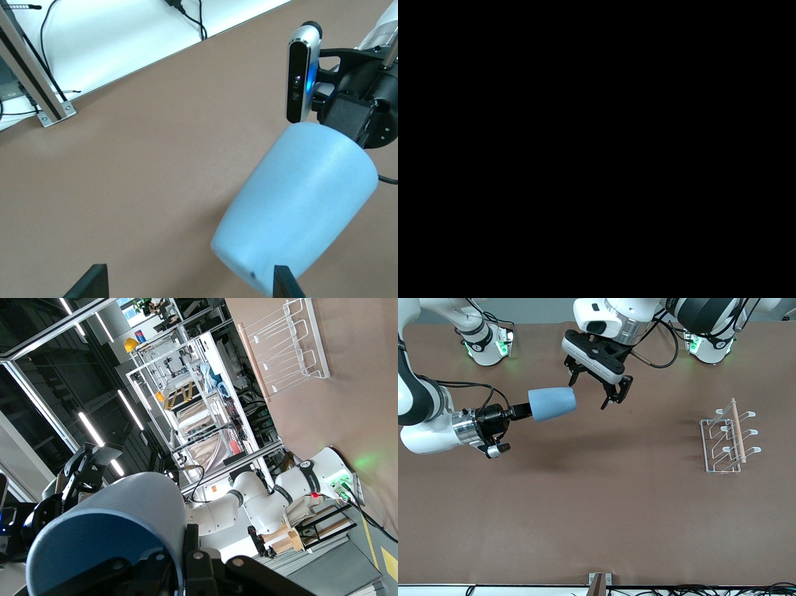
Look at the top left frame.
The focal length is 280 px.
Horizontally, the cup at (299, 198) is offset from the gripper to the right.
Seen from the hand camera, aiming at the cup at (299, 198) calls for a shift up.
